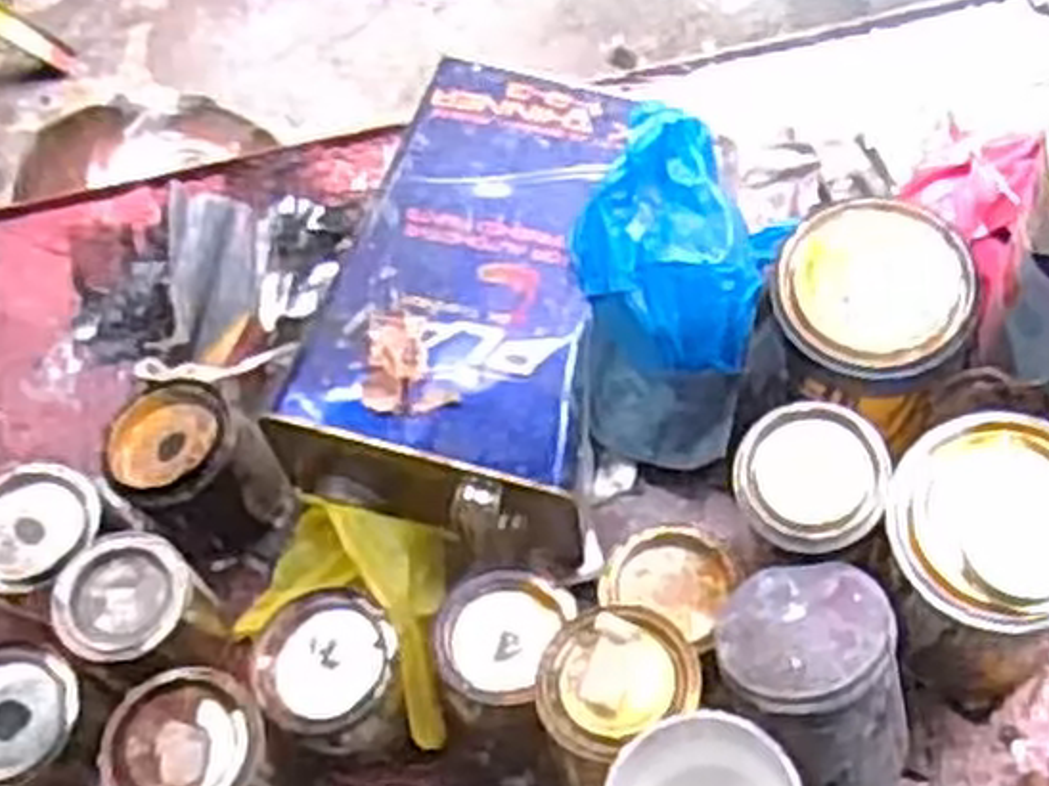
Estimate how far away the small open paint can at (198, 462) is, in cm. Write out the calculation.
Edges: (124, 404), (272, 534)
Actual size ≈ 10.8 cm
Size in the image = √((272 - 124)² + (534 - 404)²) = 197 px
Focal length ≈ 1380 px
Depth = focal length · actual size / size in the image = 1380 · 10.8 / 197 = 75.7 cm
